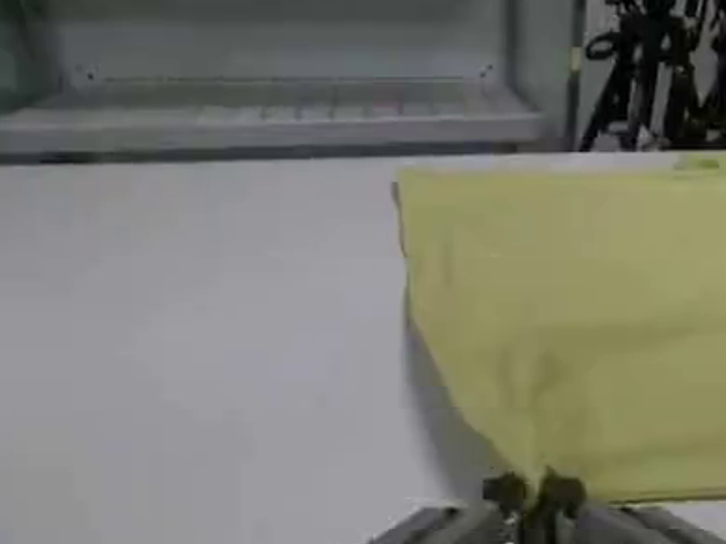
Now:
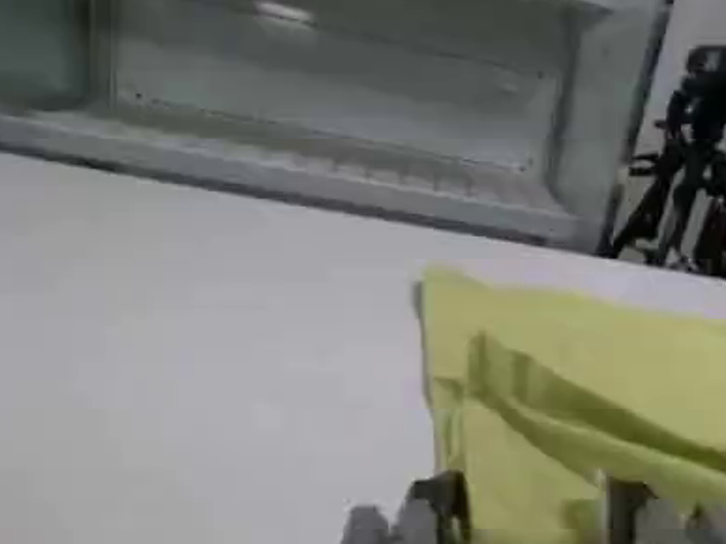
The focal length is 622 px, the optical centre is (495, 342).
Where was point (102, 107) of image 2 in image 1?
[59, 98]
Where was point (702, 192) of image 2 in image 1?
[662, 63]
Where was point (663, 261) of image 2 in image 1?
[635, 142]
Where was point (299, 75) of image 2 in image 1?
[241, 24]
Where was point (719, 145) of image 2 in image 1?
[673, 10]
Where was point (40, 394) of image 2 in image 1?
[101, 362]
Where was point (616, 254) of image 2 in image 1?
[588, 143]
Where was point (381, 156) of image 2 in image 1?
[341, 91]
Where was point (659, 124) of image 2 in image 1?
[610, 1]
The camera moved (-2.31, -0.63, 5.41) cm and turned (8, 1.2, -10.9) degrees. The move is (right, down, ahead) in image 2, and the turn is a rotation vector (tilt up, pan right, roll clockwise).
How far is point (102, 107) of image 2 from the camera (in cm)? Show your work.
Same point in image 1: (59, 98)
Lens distortion: small
Corrected for the turn = (59, 98) rotated by (-8, -1.2, 10.9) degrees = (107, 116)
Disparity in y = 116 - 107 = 9 px, too small to triangulate
Depth: about 110.4 cm
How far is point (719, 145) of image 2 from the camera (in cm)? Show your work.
Same point in image 1: (673, 10)
Lens distortion: small
Corrected for the turn = (673, 10) rotated by (-8, -1.2, 10.9) degrees = (697, 151)
Disparity in x = 697 - 719 = -22 px
Pixels from centre = 697 - 495 = 202 px
Depth = (focal length * move right - pixels from centre * move ahead) / disparity = (622 * (-2.31) - 202 * 5.41) / (-22) = (-1436.82 - 1092.82) / (-22) = -2529.64 / (-22) = 115.0 cm
